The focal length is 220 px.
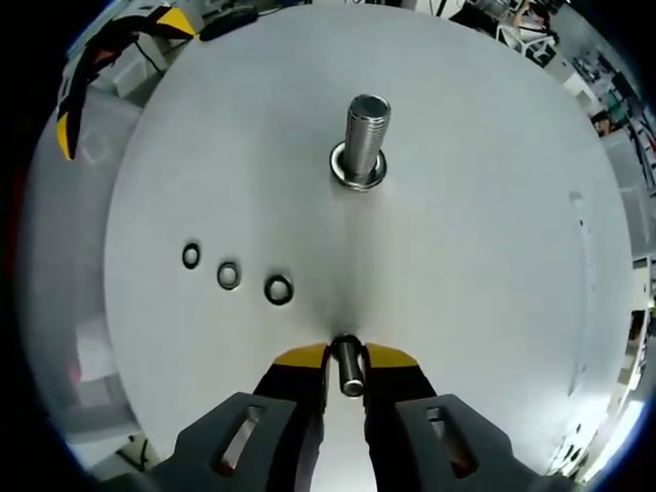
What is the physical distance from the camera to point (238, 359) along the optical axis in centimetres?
12.7

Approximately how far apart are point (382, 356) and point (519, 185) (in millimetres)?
203

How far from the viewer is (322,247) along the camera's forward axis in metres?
0.139

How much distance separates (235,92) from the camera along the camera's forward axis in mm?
163

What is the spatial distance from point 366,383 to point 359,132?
0.109 meters

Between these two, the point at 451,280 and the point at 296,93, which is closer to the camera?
the point at 451,280

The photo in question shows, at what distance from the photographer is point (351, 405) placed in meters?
0.123

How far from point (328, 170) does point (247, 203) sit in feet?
0.204

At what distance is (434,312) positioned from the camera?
0.437 ft

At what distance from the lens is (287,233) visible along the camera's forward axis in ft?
0.460

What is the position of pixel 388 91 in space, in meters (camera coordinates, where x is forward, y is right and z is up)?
(0.162, 0.049, 0.150)

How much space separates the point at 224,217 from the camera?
0.465ft

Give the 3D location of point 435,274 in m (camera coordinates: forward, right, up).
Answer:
(0.137, 0.067, -0.016)

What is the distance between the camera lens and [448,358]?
0.128 m

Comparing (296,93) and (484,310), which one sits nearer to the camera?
(484,310)

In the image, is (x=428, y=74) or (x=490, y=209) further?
(x=428, y=74)

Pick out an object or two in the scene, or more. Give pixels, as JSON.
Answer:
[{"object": "ring", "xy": [336, 164]}, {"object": "small bolt", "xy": [353, 374]}]

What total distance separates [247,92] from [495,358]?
33.2 cm
